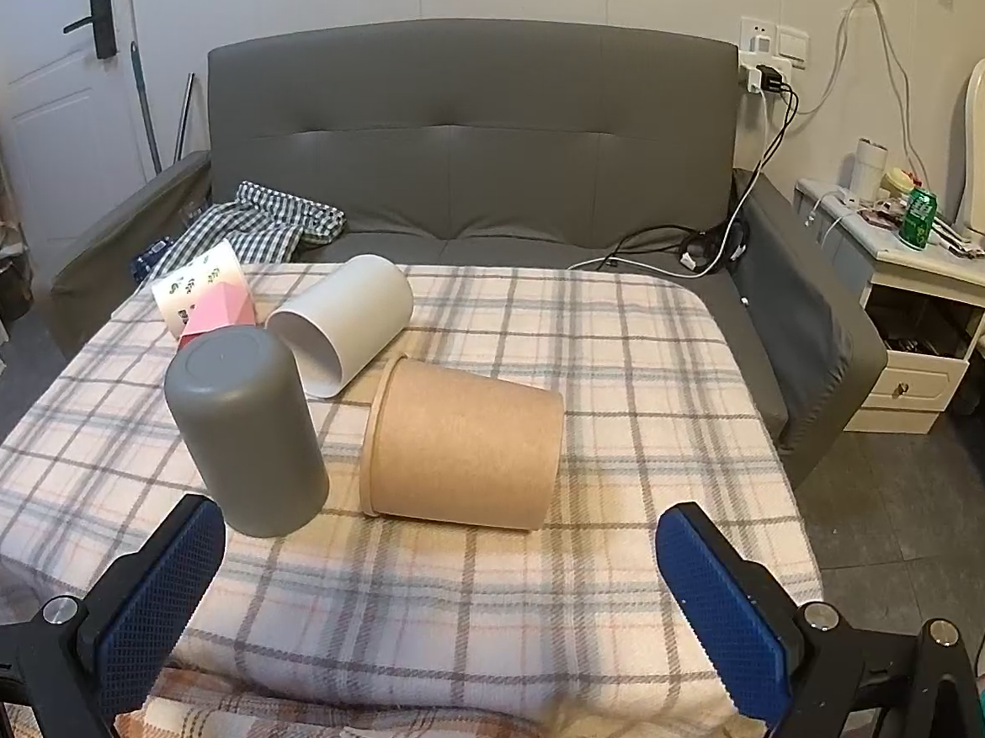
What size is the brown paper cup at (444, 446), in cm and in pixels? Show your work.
Physical span ≈ 8.6 cm
Endpoints: (365, 432), (557, 466)
Apparent span = √((557 − 365)² + (466 − 432)²) = 195 px
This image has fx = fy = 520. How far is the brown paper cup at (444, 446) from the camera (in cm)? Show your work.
Distance from the camera = focal length × physical span ÷ apparent span = 520 × 8.6 ÷ 195 = 22.9 cm
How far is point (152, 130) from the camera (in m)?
1.132
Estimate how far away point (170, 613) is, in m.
0.076
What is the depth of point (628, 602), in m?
0.221
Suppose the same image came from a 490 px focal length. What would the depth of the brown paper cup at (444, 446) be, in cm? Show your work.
Distance from the camera = focal length × physical span ÷ apparent span = 490 × 8.6 ÷ 195 = 21.6 cm
